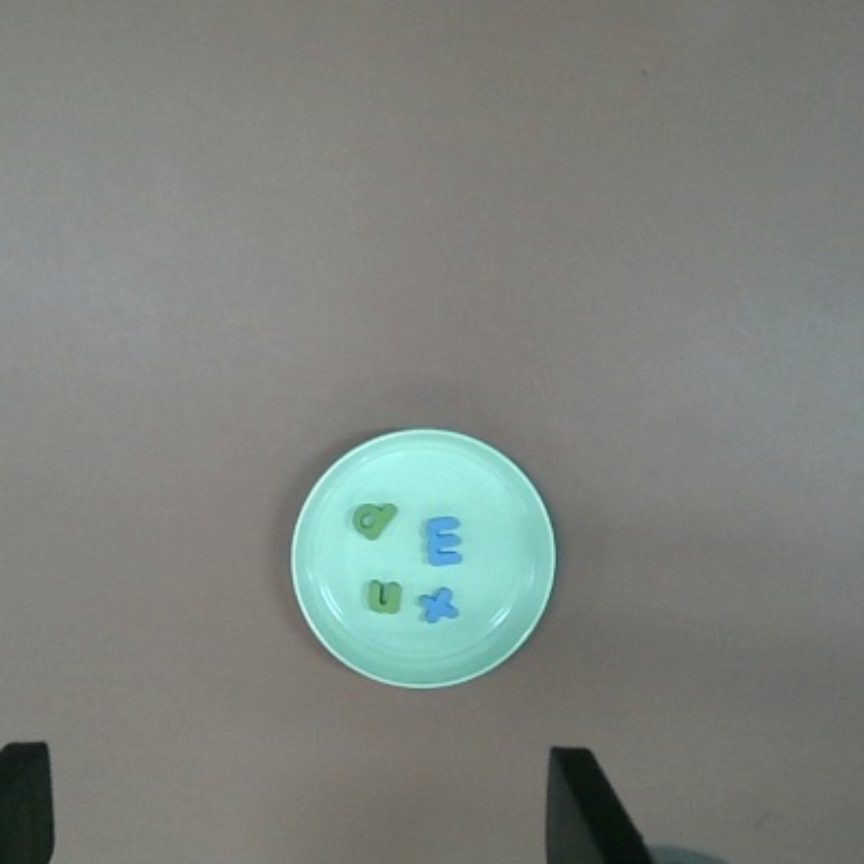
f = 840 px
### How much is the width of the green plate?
Somewhere near 200 mm.

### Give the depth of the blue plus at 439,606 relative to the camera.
Around 660 mm.

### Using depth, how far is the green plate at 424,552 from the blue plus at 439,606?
I get 44 mm.

